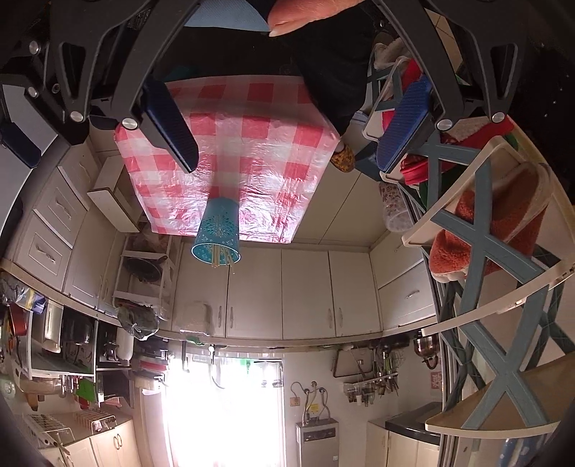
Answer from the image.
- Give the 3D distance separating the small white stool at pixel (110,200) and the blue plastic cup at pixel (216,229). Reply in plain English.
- Straight-line distance, the small white stool at pixel (110,200) to the blue plastic cup at pixel (216,229): 28.8 in.
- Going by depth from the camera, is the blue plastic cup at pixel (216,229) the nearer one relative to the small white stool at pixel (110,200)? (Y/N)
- Y
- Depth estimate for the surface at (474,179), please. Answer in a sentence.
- The z-distance from the camera to the surface at (474,179) is 8.1 in.
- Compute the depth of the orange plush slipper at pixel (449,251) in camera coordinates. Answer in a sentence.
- The estimated depth of the orange plush slipper at pixel (449,251) from the camera is 9.9 in.
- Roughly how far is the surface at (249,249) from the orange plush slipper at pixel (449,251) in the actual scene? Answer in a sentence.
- A string stretched from the surface at (249,249) to the orange plush slipper at pixel (449,251) would measure 57.3 in.
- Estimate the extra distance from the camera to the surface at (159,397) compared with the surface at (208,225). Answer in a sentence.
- Behind the surface at (208,225), at a greater camera distance, sits the surface at (159,397), by 29.1 in.
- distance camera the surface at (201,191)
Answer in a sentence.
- The surface at (201,191) lies at roughly 22.8 in from the camera.
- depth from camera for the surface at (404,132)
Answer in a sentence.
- The surface at (404,132) sits 3.0 in from the camera.
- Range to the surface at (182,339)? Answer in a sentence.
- The depth at the surface at (182,339) is 46.3 in.
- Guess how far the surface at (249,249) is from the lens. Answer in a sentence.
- Along the camera's viewing axis, the surface at (249,249) is 63.3 in out.
